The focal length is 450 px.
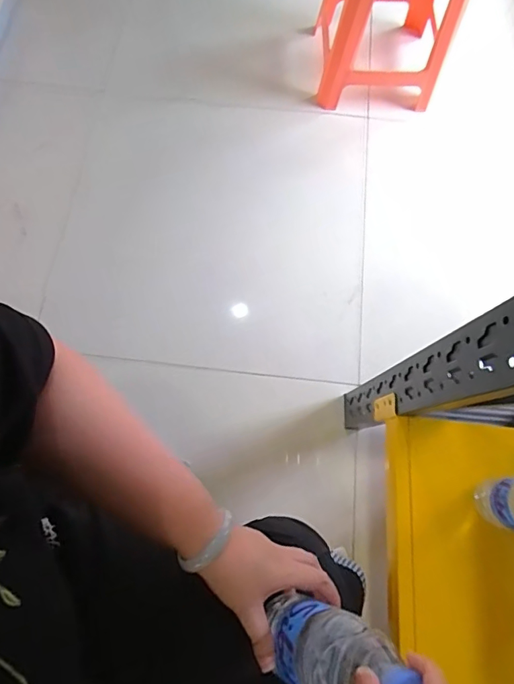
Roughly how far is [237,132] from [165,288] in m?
0.573

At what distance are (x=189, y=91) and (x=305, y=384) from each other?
91.0cm

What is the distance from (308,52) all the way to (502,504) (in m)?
1.296

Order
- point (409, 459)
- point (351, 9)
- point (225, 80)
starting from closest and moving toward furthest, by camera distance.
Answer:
point (409, 459) < point (351, 9) < point (225, 80)

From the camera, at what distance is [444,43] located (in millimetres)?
1071

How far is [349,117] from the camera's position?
4.044 ft

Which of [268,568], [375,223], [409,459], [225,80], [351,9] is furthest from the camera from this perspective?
[375,223]

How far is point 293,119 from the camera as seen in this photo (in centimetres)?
129.1

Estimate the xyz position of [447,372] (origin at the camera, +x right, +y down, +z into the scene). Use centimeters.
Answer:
(22.4, 3.4, 53.9)

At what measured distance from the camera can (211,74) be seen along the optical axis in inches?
50.26

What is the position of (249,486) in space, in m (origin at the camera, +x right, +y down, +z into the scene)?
(-0.017, 0.332, 1.092)

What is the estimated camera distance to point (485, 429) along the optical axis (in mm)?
698

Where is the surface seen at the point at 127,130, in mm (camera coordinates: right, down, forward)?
(-390, -638, 1294)

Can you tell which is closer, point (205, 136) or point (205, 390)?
point (205, 390)

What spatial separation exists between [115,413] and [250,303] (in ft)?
4.043

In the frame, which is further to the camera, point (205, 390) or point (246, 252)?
point (246, 252)

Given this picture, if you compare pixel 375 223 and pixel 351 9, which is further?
pixel 375 223

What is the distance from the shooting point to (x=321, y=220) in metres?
1.436

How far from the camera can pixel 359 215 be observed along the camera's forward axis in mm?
1408

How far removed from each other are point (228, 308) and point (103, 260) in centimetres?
45.0

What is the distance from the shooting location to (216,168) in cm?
137.9

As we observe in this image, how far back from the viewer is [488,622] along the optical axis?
0.670 meters

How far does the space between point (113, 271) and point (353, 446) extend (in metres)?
0.959
